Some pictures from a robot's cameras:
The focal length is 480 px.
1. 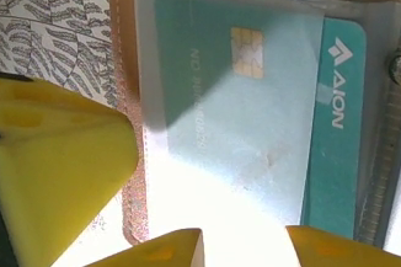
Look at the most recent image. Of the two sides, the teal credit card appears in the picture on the right.
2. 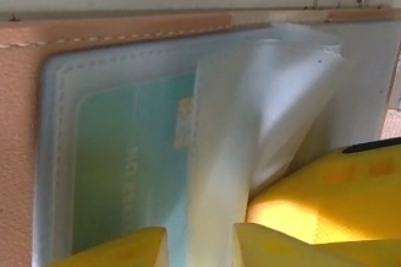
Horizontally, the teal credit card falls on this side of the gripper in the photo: left
